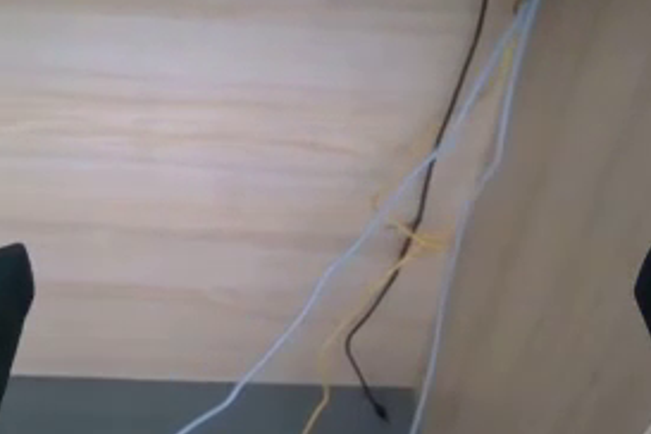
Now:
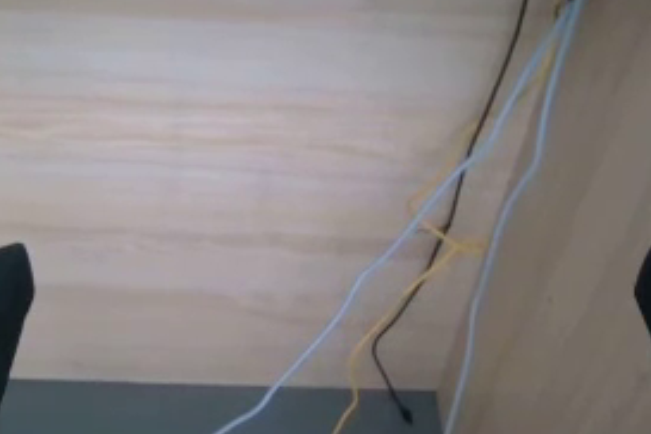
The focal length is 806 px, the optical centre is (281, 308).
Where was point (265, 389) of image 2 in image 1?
[233, 385]
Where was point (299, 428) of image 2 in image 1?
[273, 424]
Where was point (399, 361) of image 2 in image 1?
[372, 357]
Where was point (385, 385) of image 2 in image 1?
[358, 381]
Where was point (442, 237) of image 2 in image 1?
[410, 233]
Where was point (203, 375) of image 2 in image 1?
[178, 371]
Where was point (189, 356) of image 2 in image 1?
[164, 352]
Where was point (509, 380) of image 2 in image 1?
[475, 376]
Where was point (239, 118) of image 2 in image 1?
[205, 113]
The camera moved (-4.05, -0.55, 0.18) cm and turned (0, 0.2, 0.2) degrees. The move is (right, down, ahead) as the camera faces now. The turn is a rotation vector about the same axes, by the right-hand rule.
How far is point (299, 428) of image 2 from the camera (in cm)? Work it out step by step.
Match in image 1: (273, 424)
Lens distortion: small
Without the rotation = (273, 424) rotated by (0, -0.2, -0.2) degrees = (271, 424)
Parallax in x = 271 - 299 = -28 px
Pixels from centre = 271 - 281 = -10 px
Depth = (focal length * move right - pixels from centre * move ahead) / parallax = (806 * (-4.05) - (-10) * 0.18) / (-28) = (-3264.3 - (-1.8)) / (-28) = -3262.5 / (-28) = 116.5 cm
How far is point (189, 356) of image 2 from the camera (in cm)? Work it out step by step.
Match in image 1: (164, 352)
Lens distortion: small
Without the rotation = (164, 352) rotated by (0, -0.2, -0.2) degrees = (161, 352)
Parallax in x = 161 - 189 = -28 px
Pixels from centre = 161 - 281 = -120 px
Depth = (focal length * move right - pixels from centre * move ahead) / parallax = (806 * (-4.05) - (-120) * 0.18) / (-28) = (-3264.3 - (-21.6)) / (-28) = -3242.7 / (-28) = 115.8 cm
